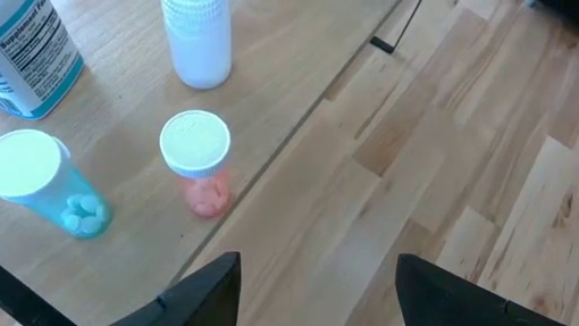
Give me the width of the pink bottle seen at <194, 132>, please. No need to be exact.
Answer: 0.02 metres.
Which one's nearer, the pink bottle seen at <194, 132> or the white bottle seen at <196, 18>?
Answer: The pink bottle.
